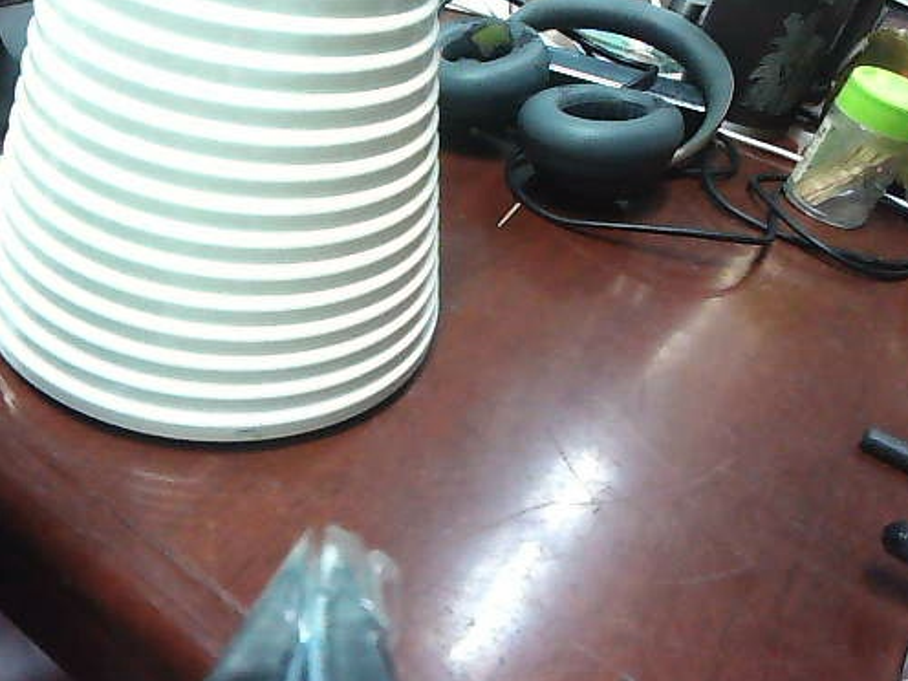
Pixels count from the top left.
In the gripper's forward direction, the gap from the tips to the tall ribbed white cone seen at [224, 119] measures 12 centimetres.
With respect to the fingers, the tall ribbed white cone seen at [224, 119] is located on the left.
